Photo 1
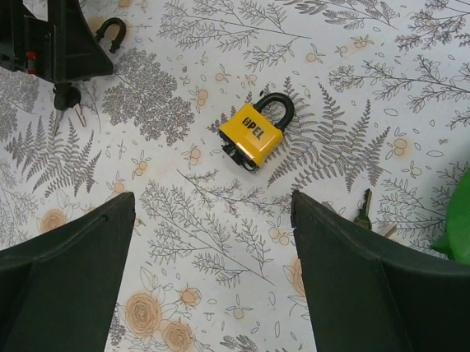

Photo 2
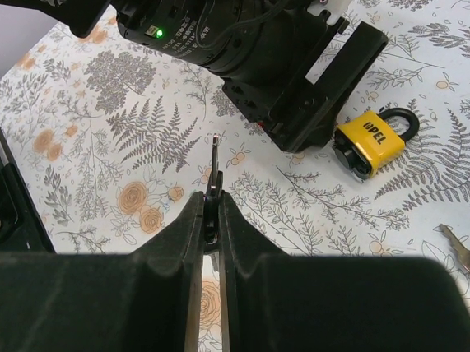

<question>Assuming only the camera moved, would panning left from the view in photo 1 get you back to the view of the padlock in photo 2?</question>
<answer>yes</answer>
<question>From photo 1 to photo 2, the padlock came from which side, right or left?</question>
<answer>left</answer>
